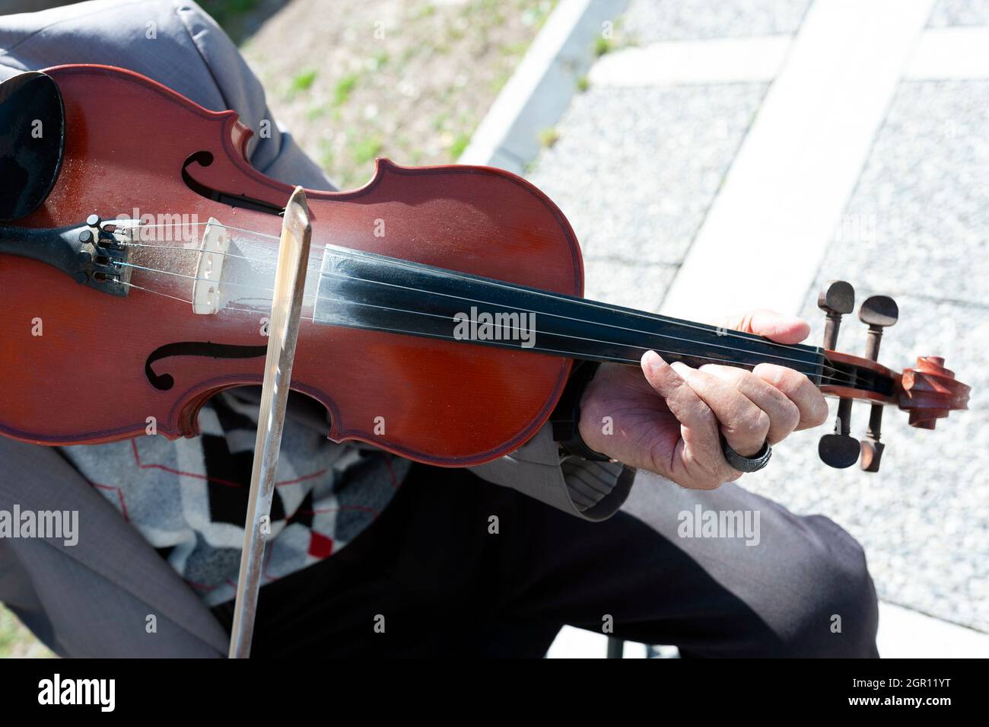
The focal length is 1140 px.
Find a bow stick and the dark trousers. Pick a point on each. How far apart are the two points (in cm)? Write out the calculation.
Bow stick: at (273, 412), depth ≈ 48.4 cm
Dark trousers: at (570, 578), depth ≈ 70.2 cm
Gap across the image ≈ 17.9 cm
Depth gap = 70.2 - 48.4 = 21.8 cm
Total distance = √(gap across the image² + depth gap²) = √(17.9² + 21.8²) = 28.2 cm
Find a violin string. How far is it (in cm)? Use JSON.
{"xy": [511, 287], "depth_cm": 60.6}
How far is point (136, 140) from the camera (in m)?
0.630
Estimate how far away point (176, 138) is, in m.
0.635
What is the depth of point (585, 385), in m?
0.652
